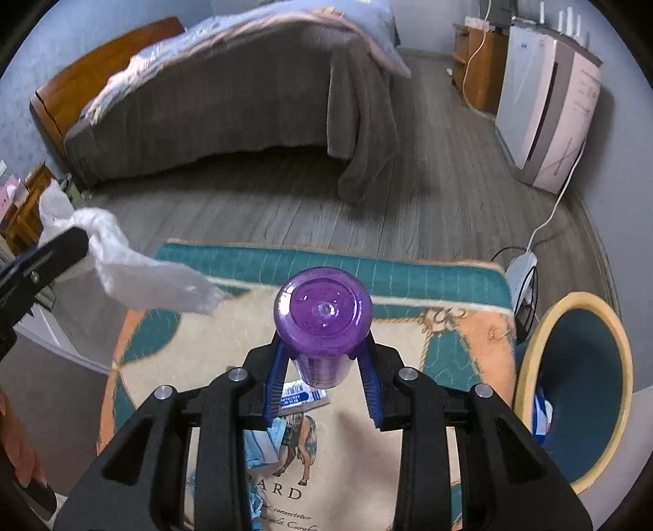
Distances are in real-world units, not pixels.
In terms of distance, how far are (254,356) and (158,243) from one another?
0.826m

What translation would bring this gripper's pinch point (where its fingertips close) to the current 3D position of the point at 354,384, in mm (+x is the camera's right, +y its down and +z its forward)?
(29, 78, 98)

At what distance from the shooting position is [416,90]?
1.163 meters

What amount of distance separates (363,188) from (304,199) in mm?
174

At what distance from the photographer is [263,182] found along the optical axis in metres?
0.784

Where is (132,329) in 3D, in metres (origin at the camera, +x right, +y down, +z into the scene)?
(-0.283, 0.092, 0.285)

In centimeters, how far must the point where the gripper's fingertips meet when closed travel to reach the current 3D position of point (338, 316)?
5.8

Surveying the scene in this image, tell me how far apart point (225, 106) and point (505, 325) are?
787 mm

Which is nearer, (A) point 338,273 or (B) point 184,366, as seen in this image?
(A) point 338,273

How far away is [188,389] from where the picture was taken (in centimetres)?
24.1

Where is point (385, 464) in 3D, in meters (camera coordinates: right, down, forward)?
(0.058, 0.184, 0.177)

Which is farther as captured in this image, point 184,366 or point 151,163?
point 151,163

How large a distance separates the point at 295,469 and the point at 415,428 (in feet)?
0.692

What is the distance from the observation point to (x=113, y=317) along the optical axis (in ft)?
1.920

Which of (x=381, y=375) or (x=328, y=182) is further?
(x=328, y=182)

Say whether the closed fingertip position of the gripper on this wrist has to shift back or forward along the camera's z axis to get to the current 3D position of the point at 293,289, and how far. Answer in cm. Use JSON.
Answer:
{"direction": "back", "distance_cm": 4.7}

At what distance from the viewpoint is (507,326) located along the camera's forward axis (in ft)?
0.729

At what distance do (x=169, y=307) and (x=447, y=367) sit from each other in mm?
240

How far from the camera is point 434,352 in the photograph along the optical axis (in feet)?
0.740

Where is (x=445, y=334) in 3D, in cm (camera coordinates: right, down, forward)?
(12.6, 6.9, 23.1)

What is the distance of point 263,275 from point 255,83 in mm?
522

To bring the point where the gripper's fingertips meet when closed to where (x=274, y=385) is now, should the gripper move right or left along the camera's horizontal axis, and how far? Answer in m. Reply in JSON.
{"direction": "left", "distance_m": 0.018}

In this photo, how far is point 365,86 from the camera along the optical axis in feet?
1.445

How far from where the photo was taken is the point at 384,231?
61.5 centimetres

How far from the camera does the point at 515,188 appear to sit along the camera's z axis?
650 millimetres

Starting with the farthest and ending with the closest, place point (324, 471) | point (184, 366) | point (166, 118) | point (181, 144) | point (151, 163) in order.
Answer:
1. point (151, 163)
2. point (181, 144)
3. point (166, 118)
4. point (184, 366)
5. point (324, 471)

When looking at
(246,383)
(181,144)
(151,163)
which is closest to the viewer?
(246,383)
